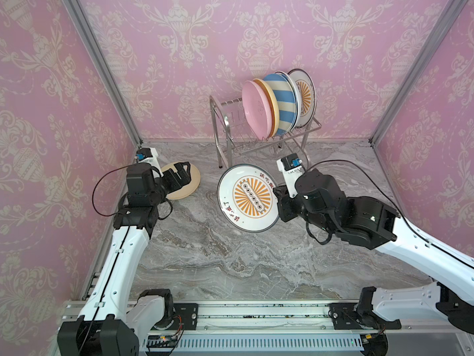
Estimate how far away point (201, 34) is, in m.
0.878
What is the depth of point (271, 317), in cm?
76.8
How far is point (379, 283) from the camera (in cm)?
81.8
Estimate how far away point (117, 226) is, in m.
0.527
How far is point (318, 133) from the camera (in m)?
1.254
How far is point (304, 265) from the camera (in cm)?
85.4
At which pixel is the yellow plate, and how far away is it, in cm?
(275, 107), 73.3 cm
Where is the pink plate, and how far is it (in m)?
(253, 105), 0.875 m
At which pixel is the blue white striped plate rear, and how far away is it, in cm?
(285, 95), 79.3 cm
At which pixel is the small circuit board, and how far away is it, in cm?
(160, 341), 74.7 cm
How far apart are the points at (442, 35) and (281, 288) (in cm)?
101.2
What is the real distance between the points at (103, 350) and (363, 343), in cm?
69.8
